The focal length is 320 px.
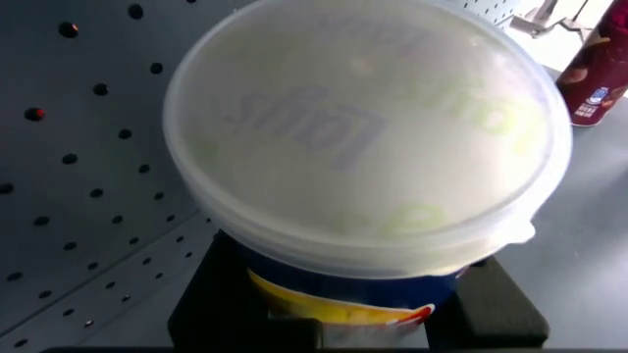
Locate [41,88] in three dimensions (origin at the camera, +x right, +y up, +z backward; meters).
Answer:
(-0.122, 0.042, -0.143)

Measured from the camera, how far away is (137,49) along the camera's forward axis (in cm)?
15.9

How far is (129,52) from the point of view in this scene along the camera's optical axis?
15.7cm

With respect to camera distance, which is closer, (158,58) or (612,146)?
(158,58)

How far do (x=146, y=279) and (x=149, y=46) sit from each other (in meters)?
0.171

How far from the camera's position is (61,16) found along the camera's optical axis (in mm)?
133

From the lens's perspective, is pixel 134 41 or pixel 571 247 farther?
pixel 571 247

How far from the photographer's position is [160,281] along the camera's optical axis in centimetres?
25.4

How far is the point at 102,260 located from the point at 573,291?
34.7cm

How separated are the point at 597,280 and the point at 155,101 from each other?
0.349m

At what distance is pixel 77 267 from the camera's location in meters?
0.200

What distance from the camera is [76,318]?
21.8 cm

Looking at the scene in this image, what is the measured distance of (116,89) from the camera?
16.3 cm

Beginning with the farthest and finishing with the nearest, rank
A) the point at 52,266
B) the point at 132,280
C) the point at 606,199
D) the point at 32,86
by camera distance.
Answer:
the point at 606,199 > the point at 132,280 > the point at 52,266 > the point at 32,86

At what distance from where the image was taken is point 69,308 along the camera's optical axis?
21.1 cm

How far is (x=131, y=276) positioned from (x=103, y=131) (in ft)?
0.380

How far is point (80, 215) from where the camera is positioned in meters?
0.184

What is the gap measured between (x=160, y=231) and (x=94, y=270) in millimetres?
45

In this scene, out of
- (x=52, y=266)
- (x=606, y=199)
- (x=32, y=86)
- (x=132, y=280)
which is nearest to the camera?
(x=32, y=86)

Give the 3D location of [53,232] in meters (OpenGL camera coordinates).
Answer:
(-0.145, -0.028, -0.177)

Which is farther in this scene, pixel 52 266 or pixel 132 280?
pixel 132 280

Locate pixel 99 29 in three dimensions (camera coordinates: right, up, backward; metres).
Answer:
(-0.098, 0.070, -0.145)
